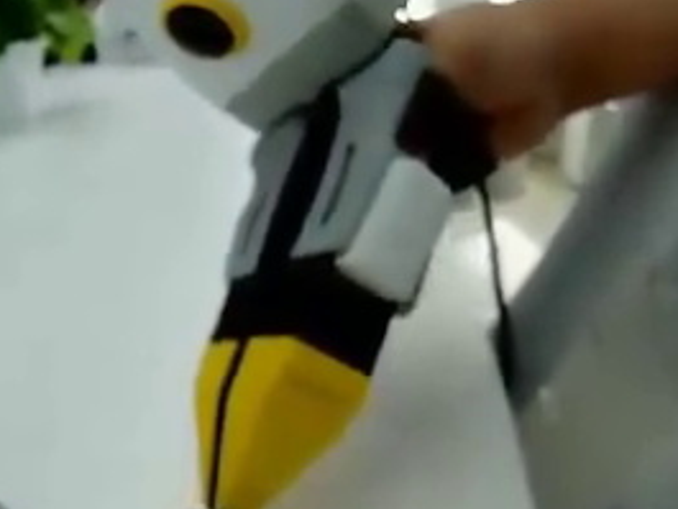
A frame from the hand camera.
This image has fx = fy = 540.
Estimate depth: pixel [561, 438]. Approx. 223 millimeters.
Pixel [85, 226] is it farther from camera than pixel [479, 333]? Yes.
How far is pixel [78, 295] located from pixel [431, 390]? Approx. 183 millimeters.
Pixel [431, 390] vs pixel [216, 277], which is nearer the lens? Pixel [431, 390].
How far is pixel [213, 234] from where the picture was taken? Approx. 358 millimeters.
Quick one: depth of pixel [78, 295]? Approx. 260 millimeters.
